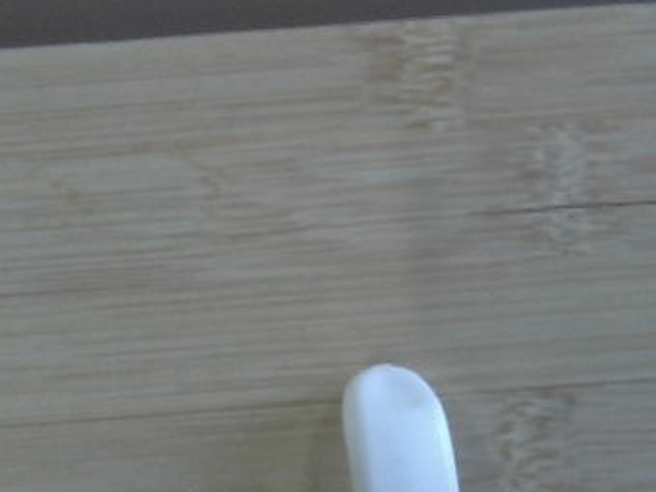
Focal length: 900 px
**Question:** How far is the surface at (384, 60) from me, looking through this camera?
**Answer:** 150 mm.

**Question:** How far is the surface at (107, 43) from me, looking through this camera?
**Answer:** 152 mm.

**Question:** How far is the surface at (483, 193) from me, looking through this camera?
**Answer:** 151 mm.

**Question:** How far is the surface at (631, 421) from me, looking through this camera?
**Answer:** 153 mm.

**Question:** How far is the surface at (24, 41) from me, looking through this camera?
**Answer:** 166 mm.

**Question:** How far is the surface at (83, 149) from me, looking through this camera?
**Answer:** 152 mm.

